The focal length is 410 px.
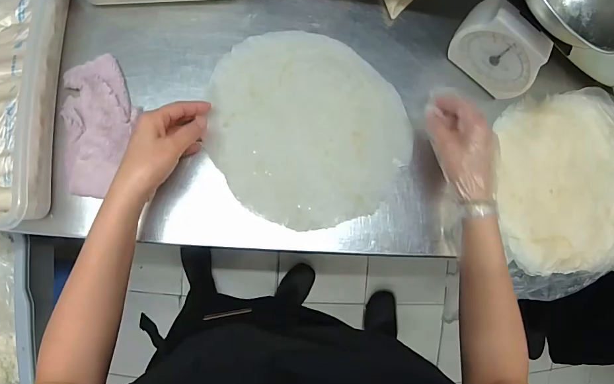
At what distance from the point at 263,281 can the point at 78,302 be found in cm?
96.0

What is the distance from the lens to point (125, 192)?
34.3cm

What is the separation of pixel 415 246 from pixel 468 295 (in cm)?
10.1

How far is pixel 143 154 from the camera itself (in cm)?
35.9

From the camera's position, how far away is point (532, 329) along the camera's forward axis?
4.134 ft

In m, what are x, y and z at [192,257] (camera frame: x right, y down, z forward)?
(-0.348, 0.200, 1.200)

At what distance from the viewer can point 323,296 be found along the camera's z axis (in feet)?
4.020

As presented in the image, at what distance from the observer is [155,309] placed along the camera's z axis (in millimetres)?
1215

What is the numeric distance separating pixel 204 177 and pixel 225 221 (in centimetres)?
5.6

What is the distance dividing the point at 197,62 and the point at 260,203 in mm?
189

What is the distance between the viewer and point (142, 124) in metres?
0.372

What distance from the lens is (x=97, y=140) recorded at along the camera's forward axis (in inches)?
16.52

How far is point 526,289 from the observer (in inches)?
19.31

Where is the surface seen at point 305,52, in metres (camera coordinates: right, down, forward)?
(0.001, -0.173, 0.485)

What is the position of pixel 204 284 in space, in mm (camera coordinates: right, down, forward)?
(-295, 270, 1140)

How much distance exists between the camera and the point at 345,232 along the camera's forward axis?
1.511ft

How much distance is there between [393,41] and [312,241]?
280mm

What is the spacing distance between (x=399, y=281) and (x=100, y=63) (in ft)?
3.639
